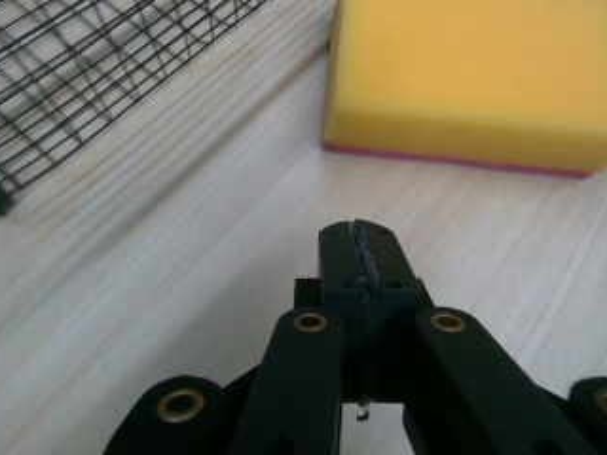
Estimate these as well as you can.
Please compare the point at <378, 359> and the point at <416, 260> and say which is nearer to the camera.
The point at <378, 359>.
Check whether the distance from the camera to the wooden table near <150, 285> is below 0.2 m. Yes or no?
Yes.
Tell me which of the point at <36, 38> and the point at <458, 133> is more distant from the lens.
The point at <36, 38>.
